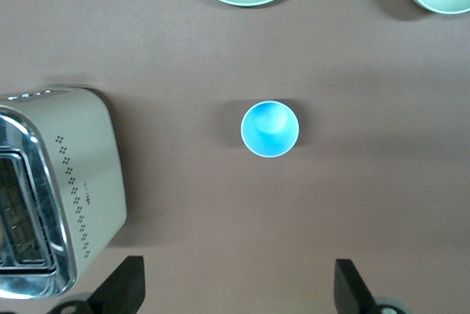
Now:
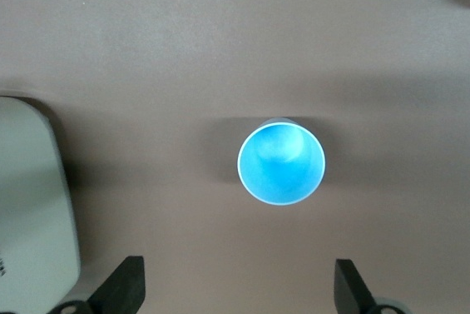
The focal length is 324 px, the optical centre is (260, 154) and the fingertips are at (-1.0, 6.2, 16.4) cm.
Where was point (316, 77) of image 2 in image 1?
[294, 70]
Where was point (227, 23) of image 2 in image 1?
[232, 34]
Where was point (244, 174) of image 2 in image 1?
[245, 136]
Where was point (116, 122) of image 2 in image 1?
[154, 104]
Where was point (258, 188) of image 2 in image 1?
[255, 146]
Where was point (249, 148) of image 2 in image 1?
[248, 119]
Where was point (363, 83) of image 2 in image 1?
[328, 74]
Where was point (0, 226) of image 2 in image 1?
[85, 174]
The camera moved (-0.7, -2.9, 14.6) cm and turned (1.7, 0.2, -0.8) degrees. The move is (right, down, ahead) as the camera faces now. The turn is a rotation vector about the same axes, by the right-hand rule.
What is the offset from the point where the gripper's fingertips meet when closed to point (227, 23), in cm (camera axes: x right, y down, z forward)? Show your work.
Match in image 1: (232, 34)
Lens distortion: small
With the camera's turn undone = (232, 34) rotated by (-1.7, -0.2, 0.8) degrees = (233, 44)
Disparity in y = 44 - 23 = 21 px
Pixels from centre = 44 - 154 = -110 px
Depth = (focal length · move down - pixels from centre · move ahead) / disparity = (324 · (-2.9) - (-110) · 14.6) / 21 = (-939.6 - (-1606)) / 21 = 666.4 / 21 = 31.7 cm
Right of the camera = (x - centre x) · depth / focal length = (227 - 260) · 31.7 / 324 = -3.2 cm
Down from the camera = (y - centre y) · depth / focal length = (23 - 154) · 31.7 / 324 = -12.8 cm
Offset = (right, down, depth) - fingertips = (-3.2, -12.8, 31.7) - (-1.0, 6.2, 16.4) = (-2.2, -19.0, 15.3) cm
Between the fingers? no
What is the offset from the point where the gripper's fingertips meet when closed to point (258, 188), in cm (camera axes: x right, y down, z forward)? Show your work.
Match in image 1: (255, 146)
Lens distortion: small
With the camera's turn undone = (255, 146) rotated by (-1.7, -0.2, 0.8) degrees = (254, 156)
Disparity in y = 156 - 188 = -32 px
Pixels from centre = 156 - 154 = 2 px
Depth = (focal length · move down - pixels from centre · move ahead) / disparity = (324 · (-2.9) - 2 · 14.6) / (-32) = (-939.6 - 29.2) / (-32) = -968.8 / (-32) = 30.3 cm
Right of the camera = (x - centre x) · depth / focal length = (258 - 260) · 30.3 / 324 = -0.2 cm
Down from the camera = (y - centre y) · depth / focal length = (188 - 154) · 30.3 / 324 = 3.2 cm
Offset = (right, down, depth) - fingertips = (-0.2, 3.2, 30.3) - (-1.0, 6.2, 16.4) = (0.8, -3.0, 13.9) cm
Between the fingers? no
